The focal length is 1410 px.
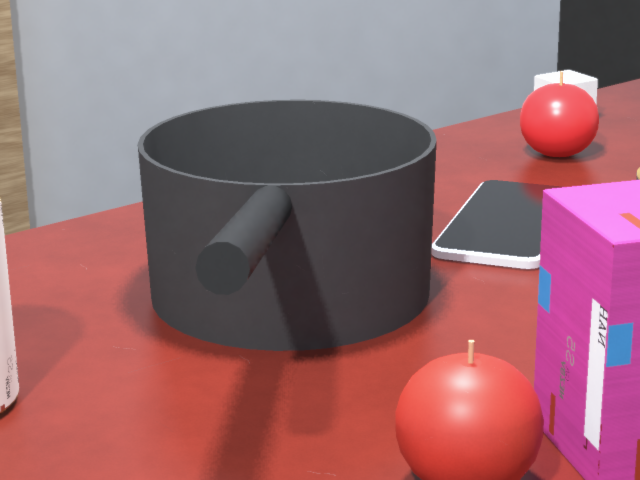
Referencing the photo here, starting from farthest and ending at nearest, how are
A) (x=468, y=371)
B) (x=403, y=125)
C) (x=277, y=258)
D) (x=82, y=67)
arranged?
(x=82, y=67) → (x=403, y=125) → (x=277, y=258) → (x=468, y=371)

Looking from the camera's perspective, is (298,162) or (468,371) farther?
(298,162)

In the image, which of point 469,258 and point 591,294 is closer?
point 591,294

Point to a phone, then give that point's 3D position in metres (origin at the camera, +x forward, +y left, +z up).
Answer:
(496, 227), at (0.911, -0.114, 0.008)

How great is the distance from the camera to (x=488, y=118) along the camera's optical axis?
118.4 centimetres

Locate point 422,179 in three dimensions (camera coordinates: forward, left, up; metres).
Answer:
(0.770, -0.056, 0.033)

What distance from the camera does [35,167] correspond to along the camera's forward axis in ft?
10.156

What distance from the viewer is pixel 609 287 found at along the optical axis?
58.3 centimetres

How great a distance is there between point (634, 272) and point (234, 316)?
25.0cm

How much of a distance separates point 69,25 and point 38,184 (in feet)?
1.187

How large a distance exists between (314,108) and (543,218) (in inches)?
10.58

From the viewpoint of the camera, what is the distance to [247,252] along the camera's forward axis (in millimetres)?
567

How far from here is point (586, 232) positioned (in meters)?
0.599

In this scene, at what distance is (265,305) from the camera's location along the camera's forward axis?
750 mm

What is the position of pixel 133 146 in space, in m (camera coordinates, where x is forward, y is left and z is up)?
(3.136, 0.416, 0.209)

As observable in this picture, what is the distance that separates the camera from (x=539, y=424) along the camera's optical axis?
23.69 inches

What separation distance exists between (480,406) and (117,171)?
8.602 feet

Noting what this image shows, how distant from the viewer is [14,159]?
2962 mm
